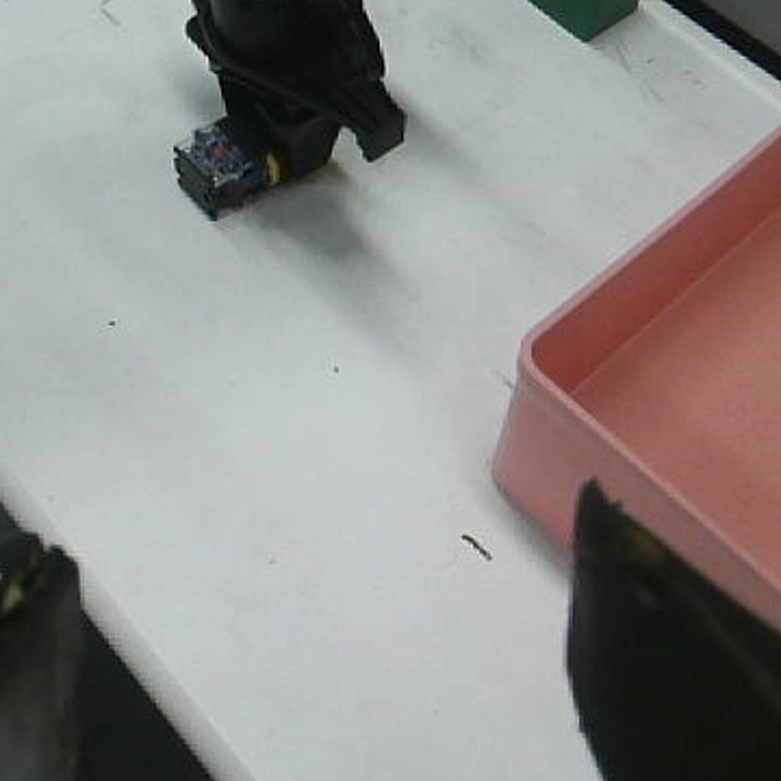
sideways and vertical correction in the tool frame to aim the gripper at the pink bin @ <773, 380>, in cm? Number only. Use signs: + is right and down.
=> [21.5, 13.4]
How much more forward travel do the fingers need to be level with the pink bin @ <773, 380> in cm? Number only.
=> 35.9
